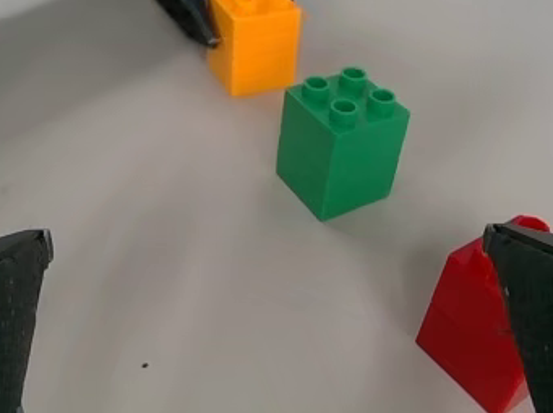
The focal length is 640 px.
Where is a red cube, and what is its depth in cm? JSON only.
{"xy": [466, 329], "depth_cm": 17.4}
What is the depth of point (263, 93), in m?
0.294
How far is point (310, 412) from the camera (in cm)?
17.5
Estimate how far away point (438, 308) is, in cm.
18.1
